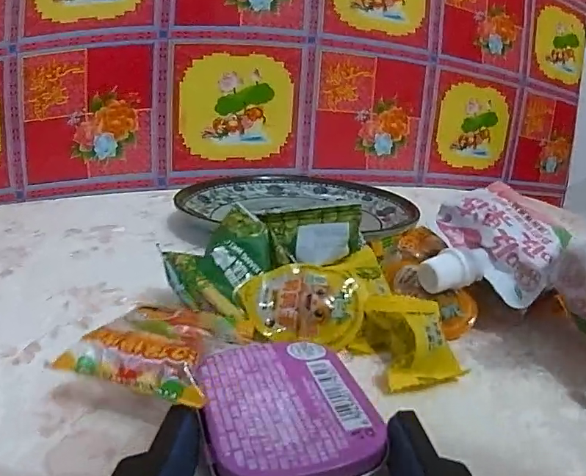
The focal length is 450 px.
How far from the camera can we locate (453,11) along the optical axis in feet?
1.523

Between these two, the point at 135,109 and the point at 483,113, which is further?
the point at 483,113

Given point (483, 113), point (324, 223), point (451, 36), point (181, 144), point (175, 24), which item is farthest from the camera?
point (483, 113)

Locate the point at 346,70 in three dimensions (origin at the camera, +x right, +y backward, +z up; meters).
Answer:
(0.056, -0.457, 0.181)

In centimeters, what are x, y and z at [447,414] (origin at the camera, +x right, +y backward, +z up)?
(5.4, -13.9, -5.9)

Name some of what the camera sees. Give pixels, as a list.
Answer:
- plate [385,213]

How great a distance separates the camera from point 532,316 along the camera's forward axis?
8.48 inches

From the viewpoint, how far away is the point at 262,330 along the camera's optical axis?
17.0cm

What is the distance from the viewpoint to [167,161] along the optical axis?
1.419 ft

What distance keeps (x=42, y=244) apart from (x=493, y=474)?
11.38 inches

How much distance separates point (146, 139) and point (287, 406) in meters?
0.366

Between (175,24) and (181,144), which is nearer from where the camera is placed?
(175,24)

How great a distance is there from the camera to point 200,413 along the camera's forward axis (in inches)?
4.53

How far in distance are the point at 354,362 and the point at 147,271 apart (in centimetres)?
13.0

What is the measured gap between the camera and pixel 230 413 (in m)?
0.111

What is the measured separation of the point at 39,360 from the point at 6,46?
0.349 m

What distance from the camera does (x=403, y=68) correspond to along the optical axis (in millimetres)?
473

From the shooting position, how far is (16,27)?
0.337 meters
